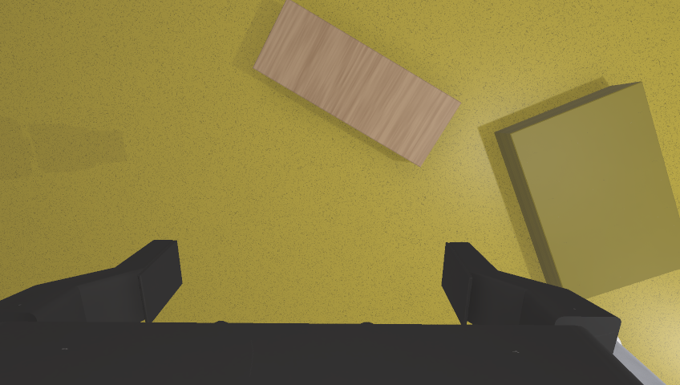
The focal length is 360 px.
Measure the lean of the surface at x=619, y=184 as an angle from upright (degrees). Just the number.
90

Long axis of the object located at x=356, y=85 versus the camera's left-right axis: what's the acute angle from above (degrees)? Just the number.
30

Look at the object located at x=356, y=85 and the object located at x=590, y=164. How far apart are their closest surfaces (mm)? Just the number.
60

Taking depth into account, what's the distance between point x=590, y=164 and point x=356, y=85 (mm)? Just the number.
260

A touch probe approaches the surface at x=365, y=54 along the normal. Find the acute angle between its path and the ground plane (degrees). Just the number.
90

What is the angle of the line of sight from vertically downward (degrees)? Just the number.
12

